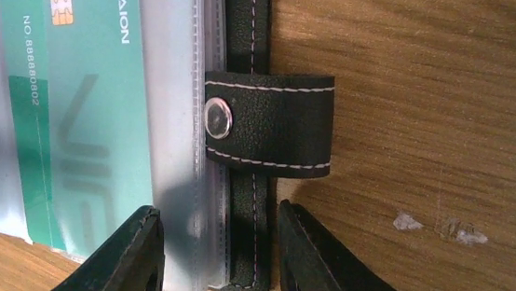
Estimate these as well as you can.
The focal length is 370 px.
> From the camera, which is not to the left of the other, the teal card at 72,20 or the metal snap stud at 219,115?
The metal snap stud.
> If something is placed just left of the teal card at 72,20 in the picture, is it on the side of the teal card at 72,20 that faces the metal snap stud at 219,115?
No.
